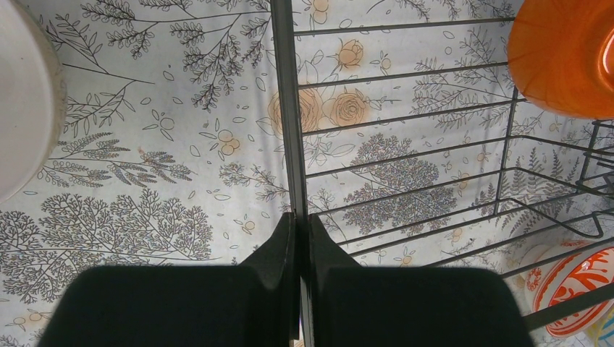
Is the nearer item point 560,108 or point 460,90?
point 560,108

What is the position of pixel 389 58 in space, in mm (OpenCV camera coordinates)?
(59, -87, 229)

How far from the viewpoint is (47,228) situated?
19.6cm

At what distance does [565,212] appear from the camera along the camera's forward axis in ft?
1.186

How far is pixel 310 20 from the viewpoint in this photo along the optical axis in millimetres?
203

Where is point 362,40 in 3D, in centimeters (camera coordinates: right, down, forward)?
(3.8, -9.6, 21.8)

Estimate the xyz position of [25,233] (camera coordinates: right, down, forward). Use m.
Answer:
(-0.178, 0.035, 0.194)

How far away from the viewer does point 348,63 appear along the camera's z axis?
0.220 meters

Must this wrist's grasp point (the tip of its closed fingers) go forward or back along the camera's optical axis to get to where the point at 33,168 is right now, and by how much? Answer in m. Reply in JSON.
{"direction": "back", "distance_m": 0.021}

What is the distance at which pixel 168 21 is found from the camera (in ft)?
0.586

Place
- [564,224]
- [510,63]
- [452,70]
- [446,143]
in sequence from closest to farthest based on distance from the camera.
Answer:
[510,63], [452,70], [446,143], [564,224]

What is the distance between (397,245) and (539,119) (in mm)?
184

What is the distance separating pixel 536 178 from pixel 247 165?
302 millimetres

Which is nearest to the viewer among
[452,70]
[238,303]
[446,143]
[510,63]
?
[238,303]

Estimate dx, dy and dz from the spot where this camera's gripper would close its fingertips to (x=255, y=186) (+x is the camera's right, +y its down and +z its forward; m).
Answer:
(-0.037, -0.012, 0.081)

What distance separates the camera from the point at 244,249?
246 mm

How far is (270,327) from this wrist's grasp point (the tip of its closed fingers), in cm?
10.1

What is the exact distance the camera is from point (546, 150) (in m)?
0.315

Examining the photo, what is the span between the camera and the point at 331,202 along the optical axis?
0.841 ft

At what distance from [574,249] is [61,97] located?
432 mm

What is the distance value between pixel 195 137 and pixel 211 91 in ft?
0.106

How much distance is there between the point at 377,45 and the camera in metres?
0.222

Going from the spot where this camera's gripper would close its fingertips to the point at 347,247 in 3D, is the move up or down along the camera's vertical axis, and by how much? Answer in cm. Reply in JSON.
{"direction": "down", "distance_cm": 4.4}

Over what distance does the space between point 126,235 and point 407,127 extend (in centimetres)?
22.5

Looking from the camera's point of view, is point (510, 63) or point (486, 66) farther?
point (486, 66)

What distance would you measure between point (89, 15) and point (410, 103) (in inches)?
8.54

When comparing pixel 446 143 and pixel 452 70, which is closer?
pixel 452 70
